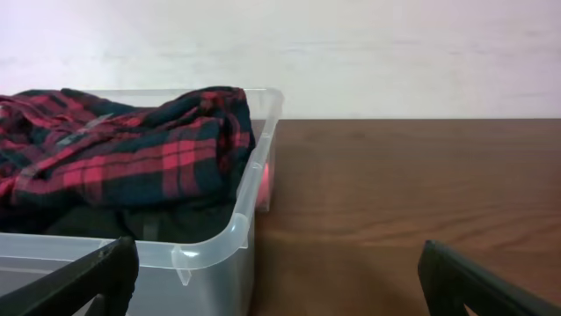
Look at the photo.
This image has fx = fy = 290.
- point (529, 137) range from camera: 51 cm
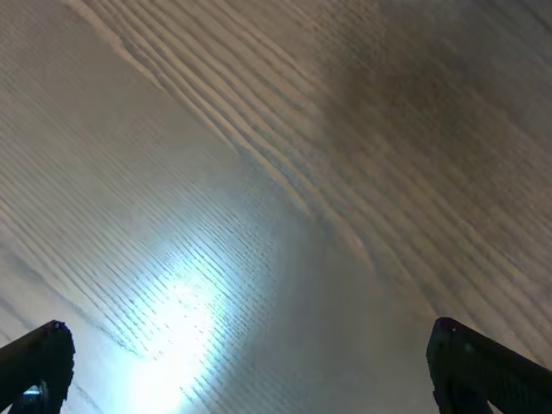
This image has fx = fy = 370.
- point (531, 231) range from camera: 28 cm
